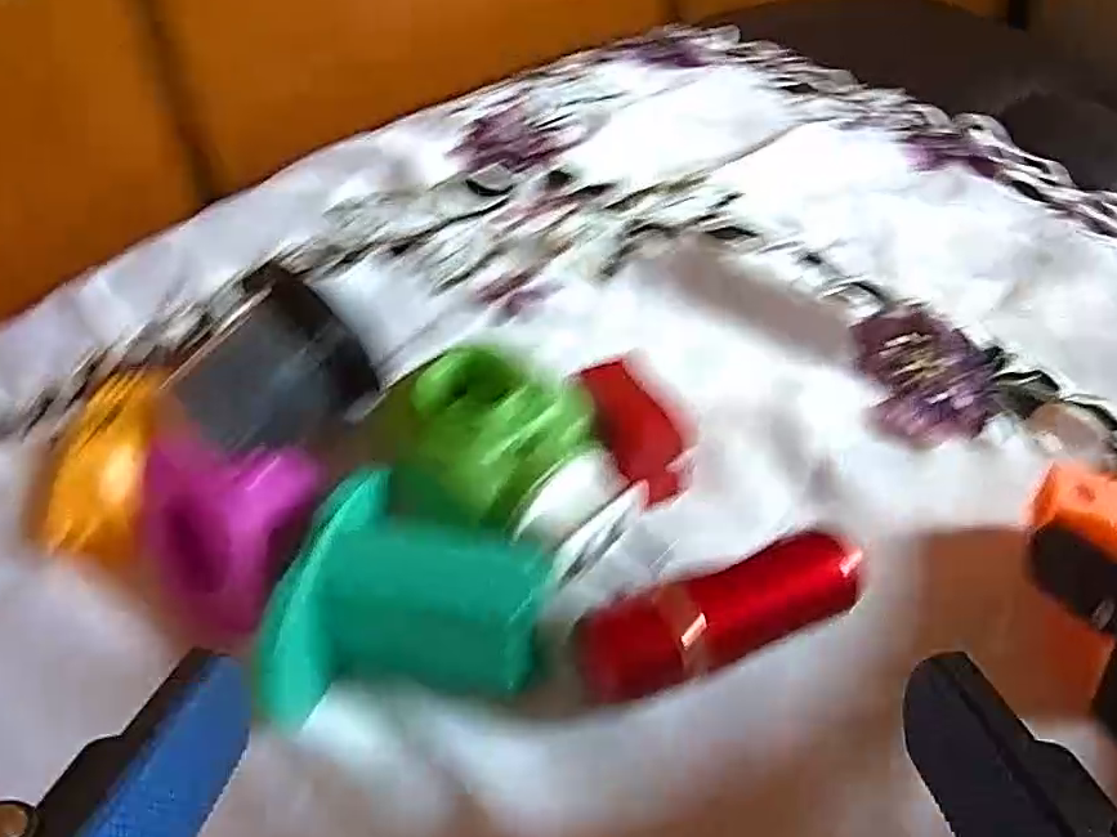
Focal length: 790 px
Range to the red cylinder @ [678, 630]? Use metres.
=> About 0.168 m.
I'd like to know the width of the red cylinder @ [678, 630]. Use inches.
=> 0.8 in, roughly.
